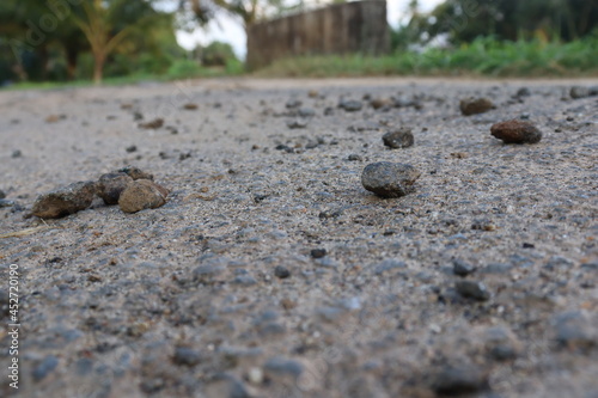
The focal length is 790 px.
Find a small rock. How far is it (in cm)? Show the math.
Location: (65, 200)
Opposite edges: (31, 212), (96, 189)
Size in the image = √((96 − 31)² + (212 − 189)²) = 69 px
True size ≈ 3.7 cm
Depth = focal length × true size ÷ size in the image = 790 × 3.7 ÷ 69 = 42.4 cm
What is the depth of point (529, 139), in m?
0.454
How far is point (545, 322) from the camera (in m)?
0.295
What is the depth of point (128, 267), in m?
0.353
